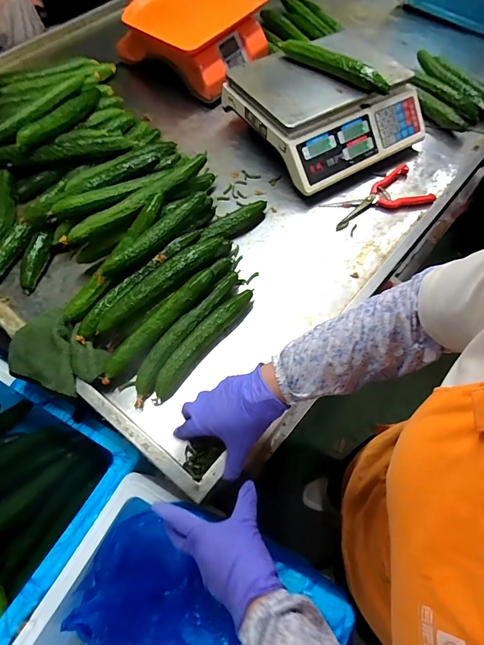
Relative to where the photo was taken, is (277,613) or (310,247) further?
(310,247)

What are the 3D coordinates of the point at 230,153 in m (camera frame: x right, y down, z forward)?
(-0.017, -0.368, 0.831)

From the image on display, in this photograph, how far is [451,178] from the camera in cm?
74.6

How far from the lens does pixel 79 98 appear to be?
0.802 metres

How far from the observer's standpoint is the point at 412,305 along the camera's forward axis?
369 mm

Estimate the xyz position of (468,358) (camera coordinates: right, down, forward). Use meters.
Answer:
(0.185, 0.030, 0.277)

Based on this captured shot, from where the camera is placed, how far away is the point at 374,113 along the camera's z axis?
0.734 m

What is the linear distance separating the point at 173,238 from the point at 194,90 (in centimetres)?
48.8

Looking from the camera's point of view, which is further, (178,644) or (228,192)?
(228,192)

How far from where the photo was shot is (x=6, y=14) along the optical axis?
1.017 meters

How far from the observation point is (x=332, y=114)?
699 millimetres

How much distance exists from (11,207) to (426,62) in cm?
99.1

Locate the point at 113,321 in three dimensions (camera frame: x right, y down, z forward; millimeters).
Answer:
(-188, 1, 574)

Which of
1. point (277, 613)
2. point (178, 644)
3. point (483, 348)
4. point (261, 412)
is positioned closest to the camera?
point (483, 348)

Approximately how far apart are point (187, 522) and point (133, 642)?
0.284 meters

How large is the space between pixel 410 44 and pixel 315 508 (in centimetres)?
140.9

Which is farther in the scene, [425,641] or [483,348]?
[483,348]

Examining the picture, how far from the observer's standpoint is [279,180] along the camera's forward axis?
2.538ft

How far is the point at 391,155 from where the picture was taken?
76.6cm

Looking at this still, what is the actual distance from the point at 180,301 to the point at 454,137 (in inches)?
28.20

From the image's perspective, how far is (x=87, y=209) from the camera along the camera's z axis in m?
0.649

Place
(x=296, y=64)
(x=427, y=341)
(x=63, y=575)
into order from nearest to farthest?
(x=427, y=341)
(x=63, y=575)
(x=296, y=64)

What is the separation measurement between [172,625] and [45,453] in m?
0.380
